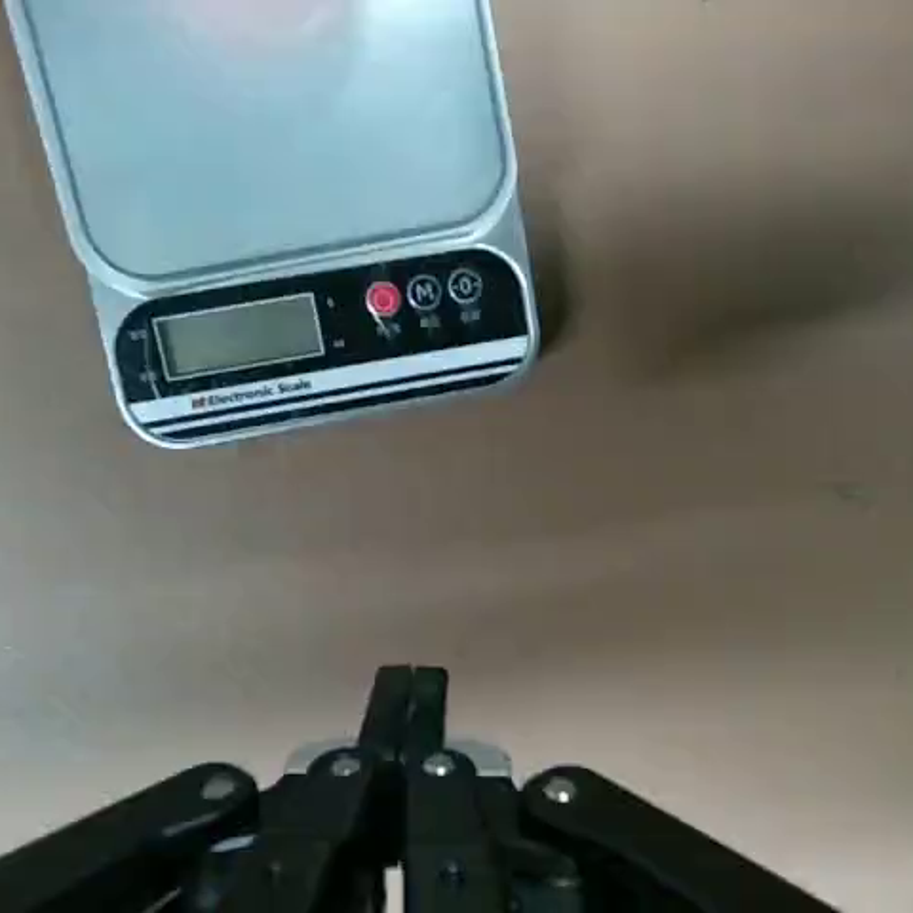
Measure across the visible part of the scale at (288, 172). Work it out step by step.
Real size ≈ 14.2 cm
Edges: (67, 229), (512, 152)
Size in the image = √((512 − 67)² + (229 − 152)²) = 452 px
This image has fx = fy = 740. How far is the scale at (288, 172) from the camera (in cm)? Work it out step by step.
Depth = focal length × real size / size in the image = 740 × 14.2 / 452 = 23.2 cm
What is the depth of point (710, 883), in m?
0.08
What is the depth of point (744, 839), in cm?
33.1
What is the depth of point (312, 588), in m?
0.29
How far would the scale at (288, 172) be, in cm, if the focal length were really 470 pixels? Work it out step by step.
Depth = focal length × real size / size in the image = 470 × 14.2 / 452 = 14.8 cm
